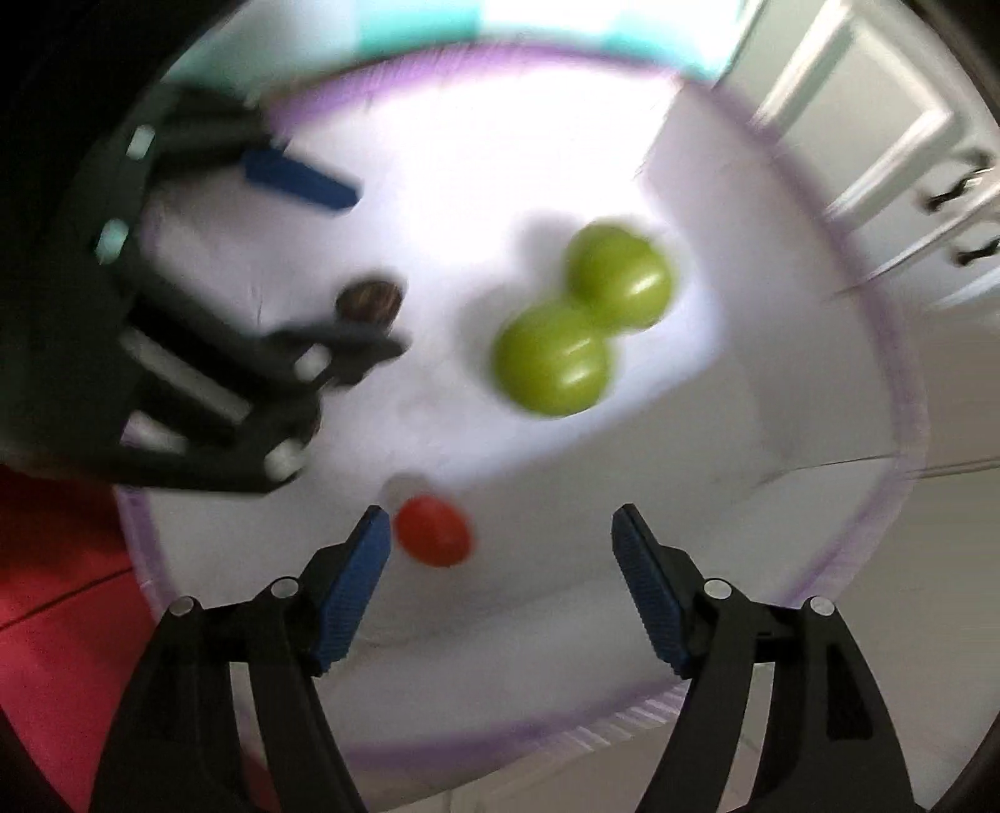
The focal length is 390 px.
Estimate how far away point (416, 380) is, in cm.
21.2
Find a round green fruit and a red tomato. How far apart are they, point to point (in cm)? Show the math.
Round green fruit: pixel (550, 357), depth ≈ 17.0 cm
Red tomato: pixel (432, 529), depth ≈ 18.8 cm
Difference in the image plane ≈ 10.1 cm
Depth difference = 18.8 - 17.0 = 1.8 cm
Distance = √(difference in the image plane² + depth difference²) = √(10.1² + 1.8²) = 10.3 cm
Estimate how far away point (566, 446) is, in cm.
20.7
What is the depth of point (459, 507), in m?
0.200
